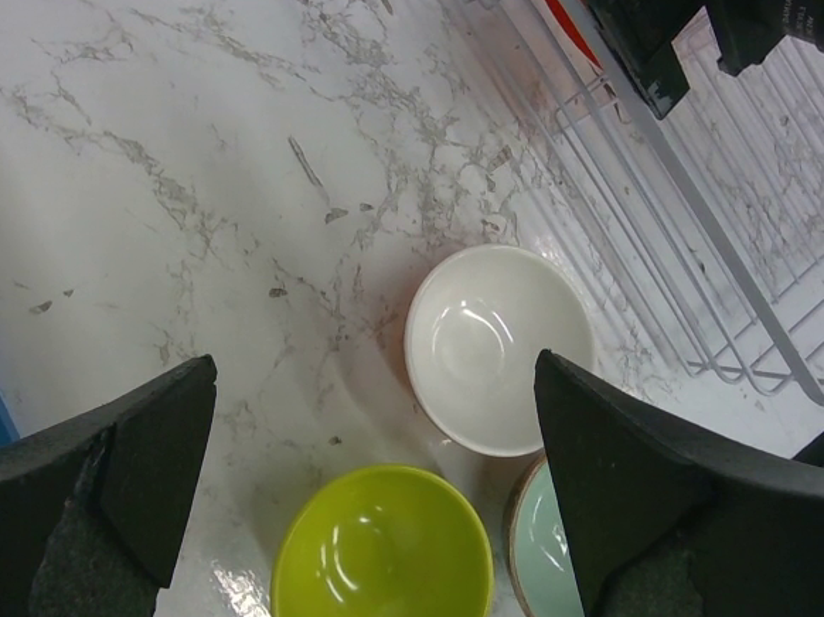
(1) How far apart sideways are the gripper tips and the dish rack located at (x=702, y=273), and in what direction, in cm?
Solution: right 24.9
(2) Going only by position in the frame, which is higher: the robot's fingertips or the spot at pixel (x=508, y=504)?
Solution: The robot's fingertips.
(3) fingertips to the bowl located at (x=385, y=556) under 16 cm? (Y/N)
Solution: N.
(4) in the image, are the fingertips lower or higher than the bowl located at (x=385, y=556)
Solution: Higher.
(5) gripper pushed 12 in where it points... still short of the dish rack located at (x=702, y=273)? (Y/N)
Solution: N.
